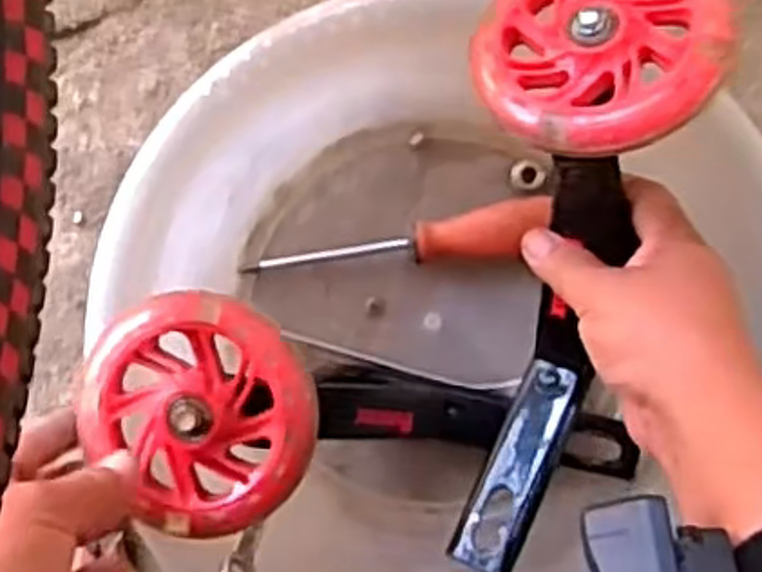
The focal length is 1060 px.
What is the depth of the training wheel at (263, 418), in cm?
54.1
